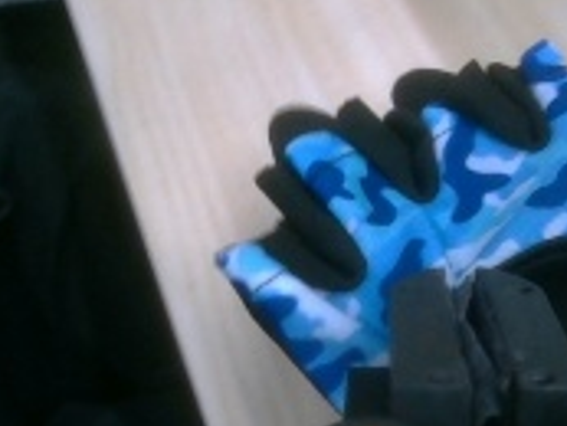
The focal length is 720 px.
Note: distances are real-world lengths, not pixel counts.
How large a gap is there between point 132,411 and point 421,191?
19.2 cm

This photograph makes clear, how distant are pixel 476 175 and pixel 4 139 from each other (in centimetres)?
23.6

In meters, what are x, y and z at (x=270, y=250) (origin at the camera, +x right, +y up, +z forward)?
(-0.002, -0.007, 0.125)

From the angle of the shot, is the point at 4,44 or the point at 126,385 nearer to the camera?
the point at 126,385

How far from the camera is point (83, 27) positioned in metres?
0.193

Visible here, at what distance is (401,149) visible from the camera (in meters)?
0.129

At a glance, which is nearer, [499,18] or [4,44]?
[499,18]

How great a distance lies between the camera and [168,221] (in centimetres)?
16.3

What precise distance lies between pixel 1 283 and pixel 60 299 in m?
0.022

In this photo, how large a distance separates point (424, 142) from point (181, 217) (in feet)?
0.198

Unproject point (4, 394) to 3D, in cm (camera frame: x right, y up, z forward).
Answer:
(-9.9, -6.6, 26.8)

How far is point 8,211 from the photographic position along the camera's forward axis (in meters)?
0.289

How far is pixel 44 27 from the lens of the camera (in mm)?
396

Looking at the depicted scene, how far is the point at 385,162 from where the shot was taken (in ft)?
0.417

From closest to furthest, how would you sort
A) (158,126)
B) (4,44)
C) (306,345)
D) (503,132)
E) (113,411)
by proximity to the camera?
(306,345), (503,132), (158,126), (113,411), (4,44)

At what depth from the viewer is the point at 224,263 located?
0.125 metres

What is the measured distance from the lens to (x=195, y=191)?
0.166m

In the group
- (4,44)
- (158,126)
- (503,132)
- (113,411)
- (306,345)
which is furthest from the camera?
(4,44)

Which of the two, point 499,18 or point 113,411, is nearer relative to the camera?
point 499,18

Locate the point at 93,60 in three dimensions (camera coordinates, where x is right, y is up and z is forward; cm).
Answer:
(-4.5, 3.7, 18.8)

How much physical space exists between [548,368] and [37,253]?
24.9 centimetres

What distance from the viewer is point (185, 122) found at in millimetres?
175

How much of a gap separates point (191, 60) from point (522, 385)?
0.441 feet
